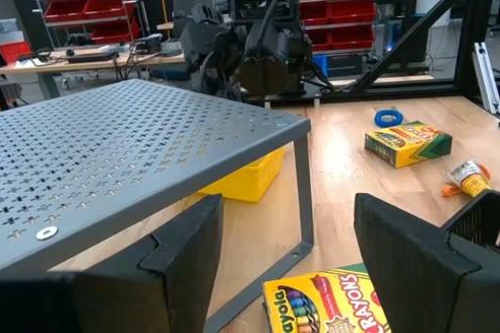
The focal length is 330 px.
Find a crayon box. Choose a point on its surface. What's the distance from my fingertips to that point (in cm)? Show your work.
Where the fingertips would meet: pixel (291, 211), depth ≈ 11.0 cm
Crayon box: pixel (411, 143), depth ≈ 45.4 cm
Ahead = object depth - fingertip depth = 45.4 - 11.0 = 34.4 cm
Right of the fingertips ≈ 19.8 cm
Down from the fingertips ≈ -3.3 cm
Total distance = √(ahead² + right² + down²) = √(34.4² + 19.8² + (-3.3)²) = 39.8 cm
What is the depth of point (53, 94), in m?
2.356
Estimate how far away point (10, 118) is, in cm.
33.6
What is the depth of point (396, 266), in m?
0.080
